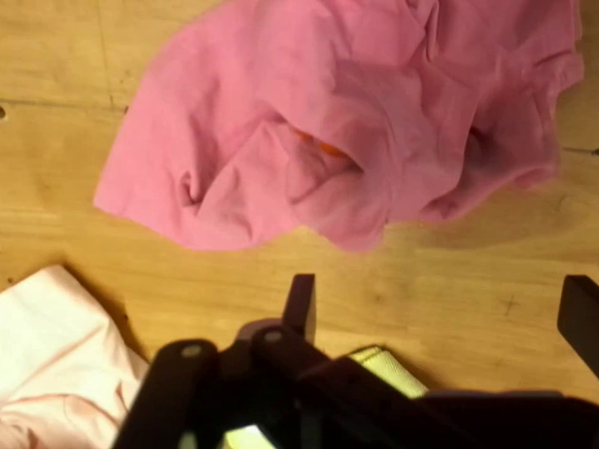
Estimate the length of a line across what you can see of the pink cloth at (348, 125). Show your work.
Real size ≈ 26.3 cm
Edge pixels: (122, 125), (554, 125)
Size in pixels = 554 − 122 = 432 px
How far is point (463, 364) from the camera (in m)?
0.345
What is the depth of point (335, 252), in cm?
31.9
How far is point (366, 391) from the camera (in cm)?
8.8
